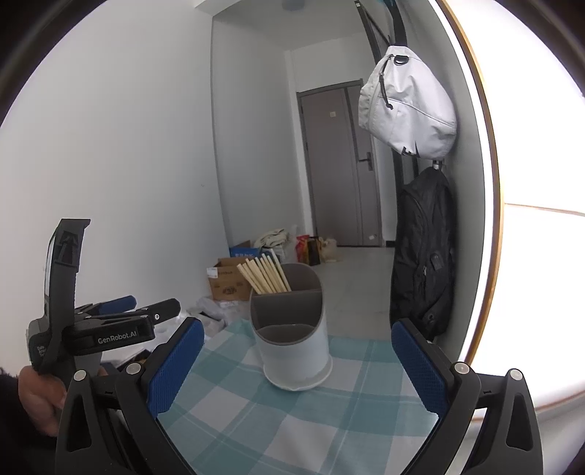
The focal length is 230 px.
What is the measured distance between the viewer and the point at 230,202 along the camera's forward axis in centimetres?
158.5

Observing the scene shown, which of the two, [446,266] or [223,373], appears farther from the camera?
[446,266]

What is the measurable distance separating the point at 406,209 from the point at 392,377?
1.180 ft

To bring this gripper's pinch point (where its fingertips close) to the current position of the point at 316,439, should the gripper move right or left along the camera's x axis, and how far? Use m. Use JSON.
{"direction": "right", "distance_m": 0.021}

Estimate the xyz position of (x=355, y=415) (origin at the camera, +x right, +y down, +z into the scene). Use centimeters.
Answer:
(7.7, 21.9, 24.1)

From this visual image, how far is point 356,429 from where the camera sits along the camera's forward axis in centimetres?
21.8

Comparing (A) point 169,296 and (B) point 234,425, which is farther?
(A) point 169,296

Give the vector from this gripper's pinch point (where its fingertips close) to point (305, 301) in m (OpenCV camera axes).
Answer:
(0.009, 0.034, 0.200)

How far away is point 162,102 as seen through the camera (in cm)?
91.6

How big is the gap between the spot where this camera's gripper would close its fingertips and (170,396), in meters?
0.085

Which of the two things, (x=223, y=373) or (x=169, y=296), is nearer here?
(x=223, y=373)

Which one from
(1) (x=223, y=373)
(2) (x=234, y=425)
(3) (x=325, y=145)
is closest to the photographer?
(2) (x=234, y=425)

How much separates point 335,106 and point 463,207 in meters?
2.487

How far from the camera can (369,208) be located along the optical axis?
2465mm

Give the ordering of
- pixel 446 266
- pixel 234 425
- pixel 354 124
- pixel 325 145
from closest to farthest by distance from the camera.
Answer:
1. pixel 234 425
2. pixel 446 266
3. pixel 354 124
4. pixel 325 145

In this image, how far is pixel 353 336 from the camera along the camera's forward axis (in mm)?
1038

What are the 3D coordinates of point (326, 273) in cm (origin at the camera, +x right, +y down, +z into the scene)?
(23.9, 17.1, 190.9)

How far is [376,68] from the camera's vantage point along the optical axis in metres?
0.319

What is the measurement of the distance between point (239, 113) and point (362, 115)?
157.4cm

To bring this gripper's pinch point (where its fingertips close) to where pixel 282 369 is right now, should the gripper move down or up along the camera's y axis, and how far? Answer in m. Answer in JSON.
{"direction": "down", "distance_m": 0.129}

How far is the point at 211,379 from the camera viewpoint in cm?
33.3

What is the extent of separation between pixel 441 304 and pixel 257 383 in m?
0.436

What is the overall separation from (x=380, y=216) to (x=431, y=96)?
224.1 cm

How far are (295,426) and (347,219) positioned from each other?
100.22 inches

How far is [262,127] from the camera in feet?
6.192

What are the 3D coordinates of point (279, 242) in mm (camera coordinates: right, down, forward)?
(-137, -85, 1648)

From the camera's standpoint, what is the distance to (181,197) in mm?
1162
